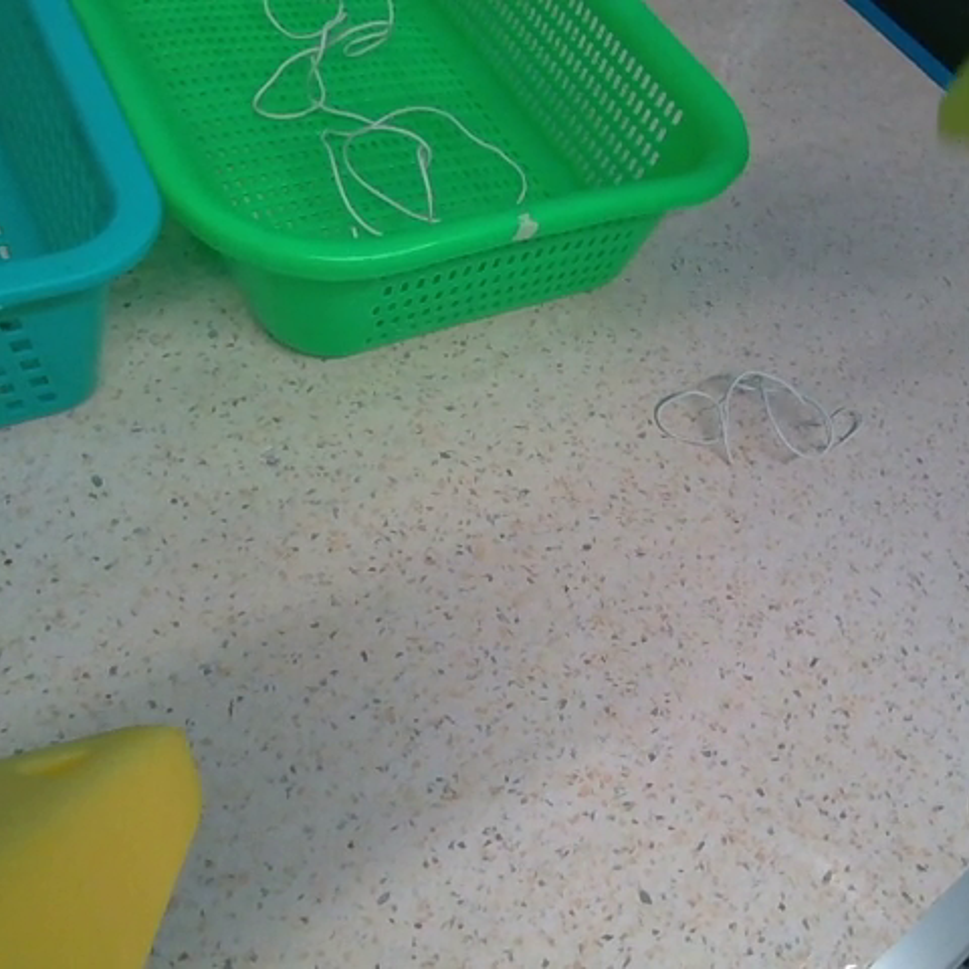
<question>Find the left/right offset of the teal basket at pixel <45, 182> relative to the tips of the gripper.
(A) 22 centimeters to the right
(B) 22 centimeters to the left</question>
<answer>B</answer>
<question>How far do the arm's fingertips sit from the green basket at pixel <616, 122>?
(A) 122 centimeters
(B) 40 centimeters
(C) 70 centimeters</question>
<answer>B</answer>
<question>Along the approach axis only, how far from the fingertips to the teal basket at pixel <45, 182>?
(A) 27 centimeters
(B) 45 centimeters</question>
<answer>A</answer>
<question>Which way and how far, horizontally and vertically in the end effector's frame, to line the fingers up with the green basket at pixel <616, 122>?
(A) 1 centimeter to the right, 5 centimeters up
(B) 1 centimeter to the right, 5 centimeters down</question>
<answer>A</answer>
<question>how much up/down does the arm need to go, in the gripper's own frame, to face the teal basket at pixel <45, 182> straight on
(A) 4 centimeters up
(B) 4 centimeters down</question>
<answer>A</answer>
